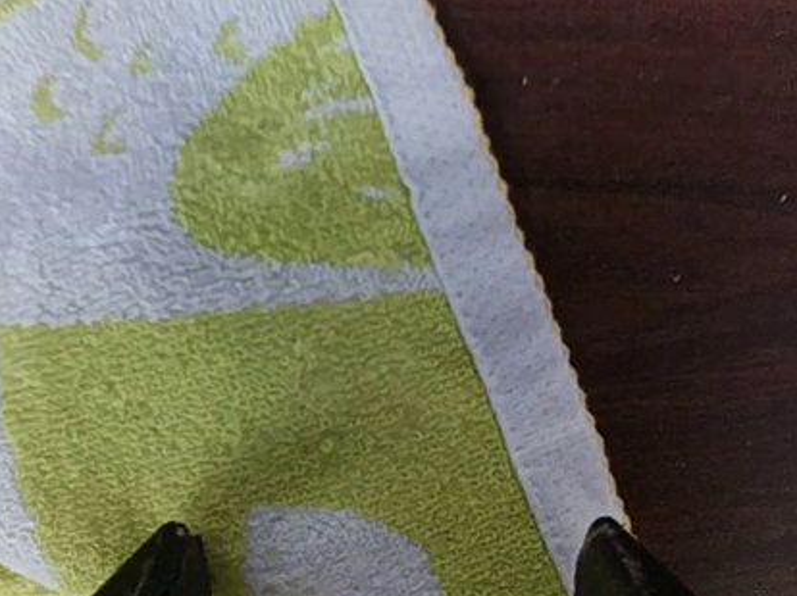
Q1. how far from the towel @ (160, 247) are the gripper tips right now
(in centimetres) Leave out the unit.
A1. 6

